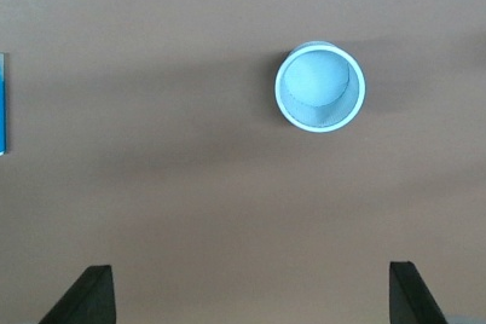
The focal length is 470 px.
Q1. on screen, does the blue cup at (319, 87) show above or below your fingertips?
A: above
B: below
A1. A

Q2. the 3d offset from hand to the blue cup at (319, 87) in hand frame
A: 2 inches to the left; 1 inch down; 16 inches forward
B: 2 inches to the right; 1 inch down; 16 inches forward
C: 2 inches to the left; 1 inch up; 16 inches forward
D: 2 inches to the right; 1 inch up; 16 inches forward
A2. D

